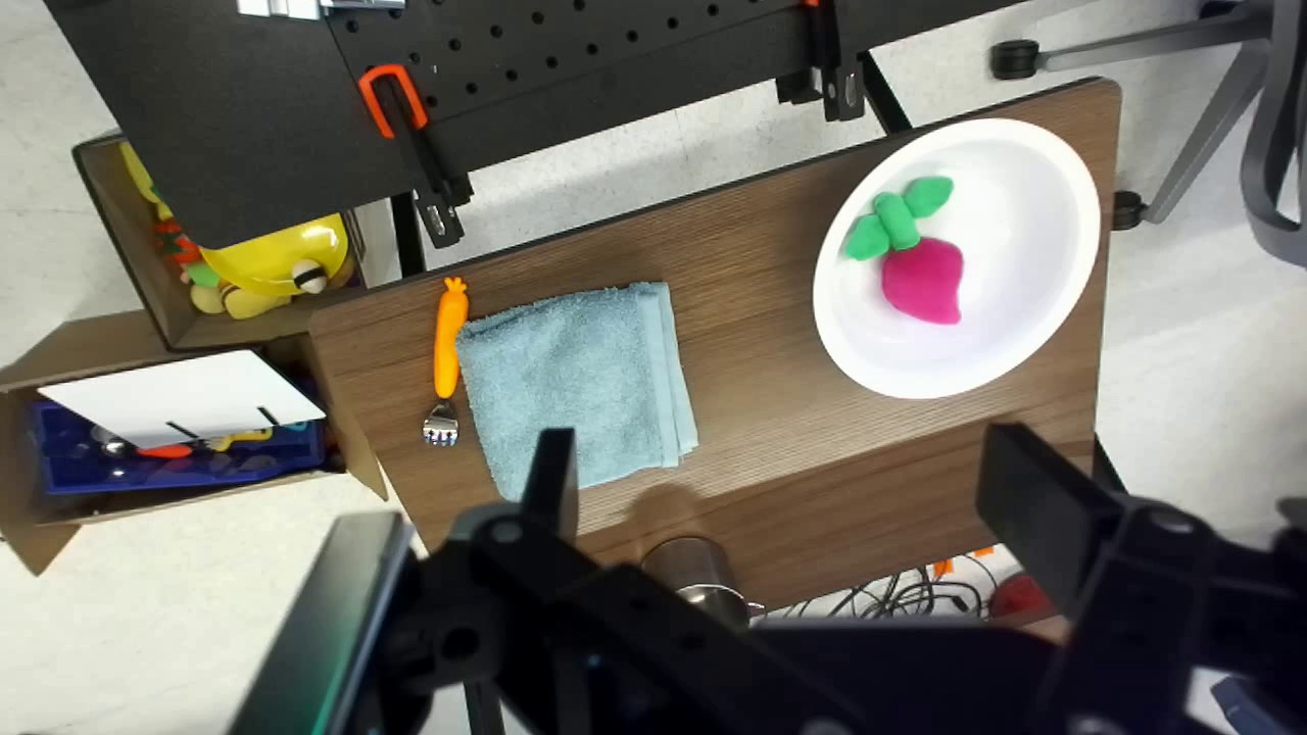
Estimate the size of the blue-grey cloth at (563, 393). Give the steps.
Physical size ≈ 16.0 cm
Opposite edges: (472, 411), (681, 370)
Size in the image = √((681 - 472)² + (411 - 370)²) = 213 px
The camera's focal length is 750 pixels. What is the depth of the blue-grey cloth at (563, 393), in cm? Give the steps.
Depth = focal length × physical size / size in the image = 750 × 16.0 / 213 = 56.3 cm
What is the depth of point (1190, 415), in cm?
169.6
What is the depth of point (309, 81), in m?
0.440
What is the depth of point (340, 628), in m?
0.092
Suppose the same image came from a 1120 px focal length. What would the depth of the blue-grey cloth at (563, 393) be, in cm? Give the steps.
Depth = focal length × physical size / size in the image = 1120 × 16.0 / 213 = 84.1 cm
